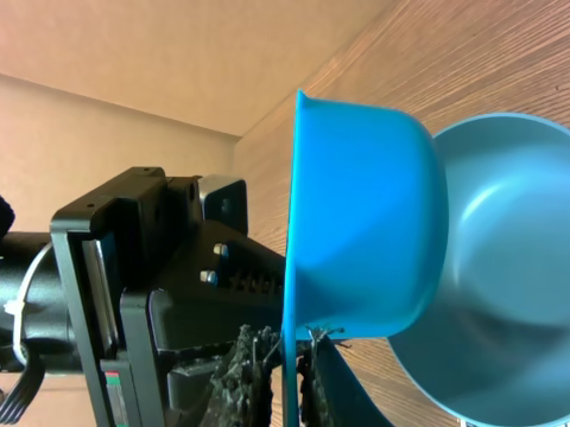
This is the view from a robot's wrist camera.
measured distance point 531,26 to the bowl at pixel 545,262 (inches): 7.6
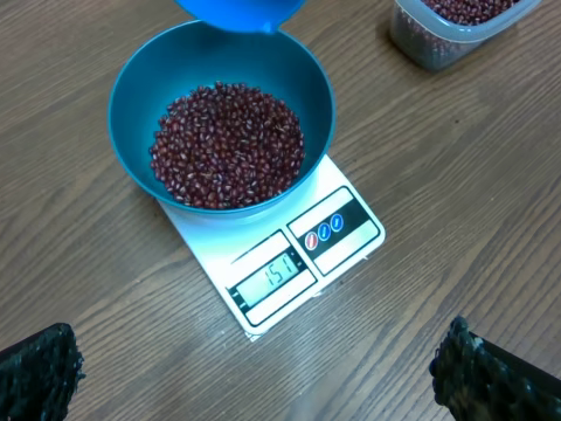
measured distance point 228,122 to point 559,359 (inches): 13.8
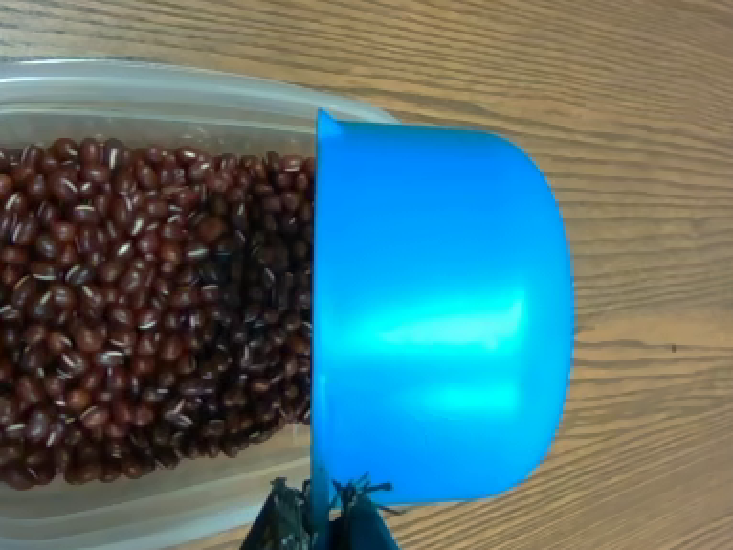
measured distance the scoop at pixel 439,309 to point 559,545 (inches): 12.7
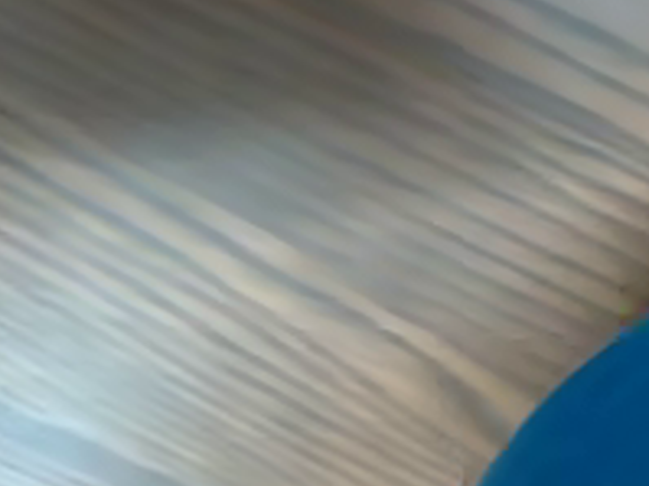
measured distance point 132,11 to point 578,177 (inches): 4.2
